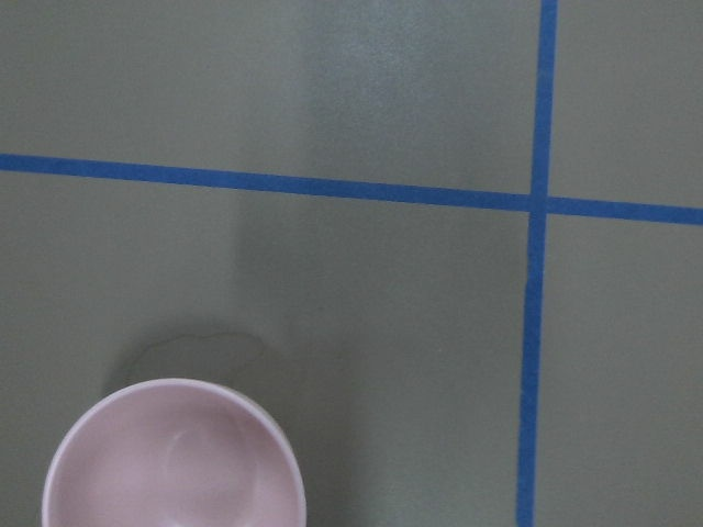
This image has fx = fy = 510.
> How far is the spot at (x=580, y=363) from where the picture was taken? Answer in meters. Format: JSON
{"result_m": 0.288}
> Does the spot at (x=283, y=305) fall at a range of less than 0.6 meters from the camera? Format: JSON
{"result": true}
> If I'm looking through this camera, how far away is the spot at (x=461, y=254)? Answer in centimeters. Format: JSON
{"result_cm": 29.3}
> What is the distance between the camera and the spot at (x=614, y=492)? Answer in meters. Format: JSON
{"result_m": 0.282}
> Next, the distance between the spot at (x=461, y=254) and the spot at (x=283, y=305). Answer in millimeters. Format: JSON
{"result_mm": 107}
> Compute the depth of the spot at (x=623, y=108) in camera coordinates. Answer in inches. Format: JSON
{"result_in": 11.7}
